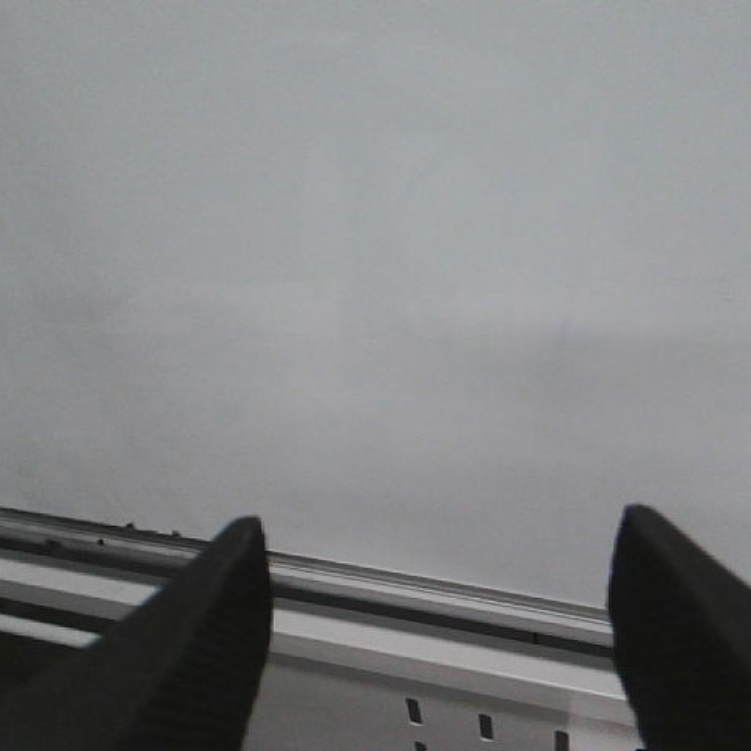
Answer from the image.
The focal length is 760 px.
How far does the hand need to go straight ahead to be even with the whiteboard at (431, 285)? [metres]

Approximately 0.152 m.

lateral delta fingertips to the whiteboard
[metres]

Left: 0.003 m.

Quick one: in the hand's frame, is the whiteboard up or down from the tool line, and how far? [metres]

Up: 0.004 m.

